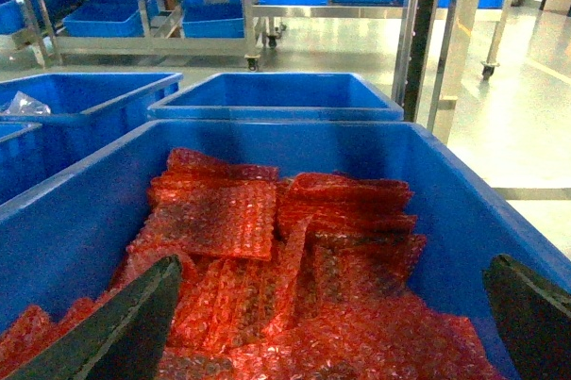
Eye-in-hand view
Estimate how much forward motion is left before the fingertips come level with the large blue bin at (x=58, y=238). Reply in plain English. The along-axis distance from the fingertips to the large blue bin at (x=58, y=238) works out to 146 millimeters.
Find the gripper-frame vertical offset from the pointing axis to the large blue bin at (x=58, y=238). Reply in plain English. In the gripper frame, the vertical correction needed to align with the large blue bin at (x=58, y=238) is 112 millimeters down.
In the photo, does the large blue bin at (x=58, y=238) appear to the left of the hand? Yes.
